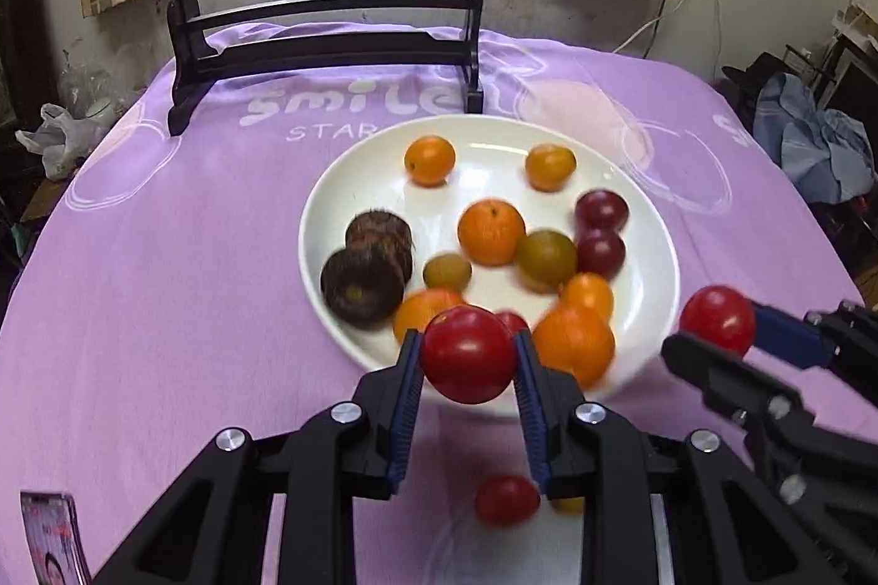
**Which direction on screen, down or up, brings the red tomato at (469, 354) to the white plate at (647, 205)?**
up

**Looking at this image, is the red tomato at (469, 354) too wide for a gripper whose fingers open to 0.5 inches? Yes or no?**
yes

**If the red tomato at (469, 354) stays put, does the dark wooden stand at (323, 42) need a nudge closer to the camera or farther from the camera to meet it?**
closer

**Taking the white plate at (647, 205) as the fixed target, in which direction, right or left, must the dark wooden stand at (323, 42) travel within the frame?**
right

**If someone dragged the red tomato at (469, 354) to the white plate at (647, 205), would that drag bring the object closer to the camera or farther from it?**
farther

